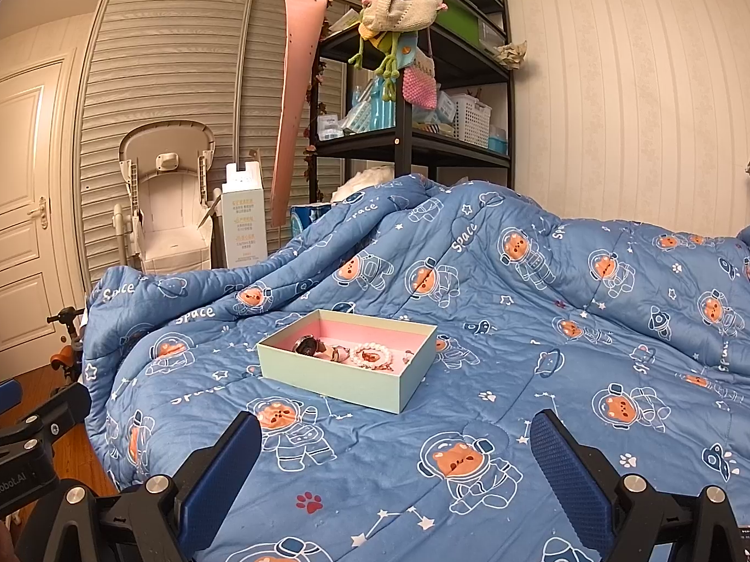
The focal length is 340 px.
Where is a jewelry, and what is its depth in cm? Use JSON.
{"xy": [372, 356], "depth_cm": 47.6}
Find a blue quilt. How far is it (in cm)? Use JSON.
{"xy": [414, 538], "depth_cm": 20.6}
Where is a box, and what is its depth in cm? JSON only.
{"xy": [341, 381], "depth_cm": 36.7}
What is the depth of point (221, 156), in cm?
141.6
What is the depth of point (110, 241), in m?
1.097
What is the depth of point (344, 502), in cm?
23.6
